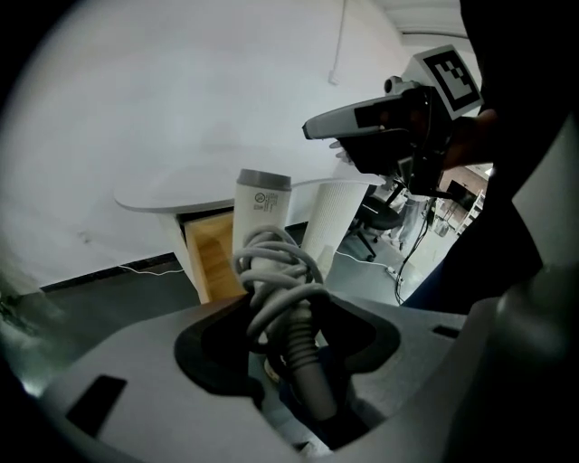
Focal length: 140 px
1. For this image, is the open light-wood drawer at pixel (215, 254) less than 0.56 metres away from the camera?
Yes.
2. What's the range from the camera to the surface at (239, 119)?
~0.605 metres.
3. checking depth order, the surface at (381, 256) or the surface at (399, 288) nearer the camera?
The surface at (399, 288).
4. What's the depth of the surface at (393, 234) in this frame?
~1.946 metres.
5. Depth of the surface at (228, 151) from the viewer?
~0.682 metres.
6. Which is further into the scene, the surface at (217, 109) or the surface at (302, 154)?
The surface at (302, 154).
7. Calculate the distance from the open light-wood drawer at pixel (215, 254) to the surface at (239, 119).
~0.714 metres.
